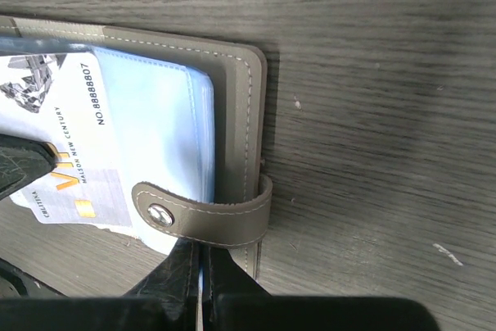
What's the depth of the card holder @ <232, 61> in this frame in inches? Round it.

4 inches

